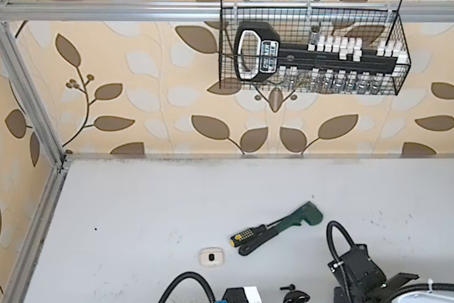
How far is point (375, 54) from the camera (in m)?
0.841
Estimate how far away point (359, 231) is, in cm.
108.7
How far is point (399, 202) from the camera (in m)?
1.117
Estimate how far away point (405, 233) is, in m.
1.085
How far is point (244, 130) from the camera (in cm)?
120.0
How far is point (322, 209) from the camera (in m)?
1.111
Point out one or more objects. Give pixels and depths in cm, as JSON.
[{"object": "beige earbud charging case", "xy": [208, 257], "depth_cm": 100.4}, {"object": "black socket set holder", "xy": [260, 54], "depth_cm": 84.9}, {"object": "green rivet gun tool", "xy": [248, 240], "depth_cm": 104.1}]
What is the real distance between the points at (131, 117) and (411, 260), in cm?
76.8
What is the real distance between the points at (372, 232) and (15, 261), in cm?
85.1
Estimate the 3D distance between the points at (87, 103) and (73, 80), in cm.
7.2
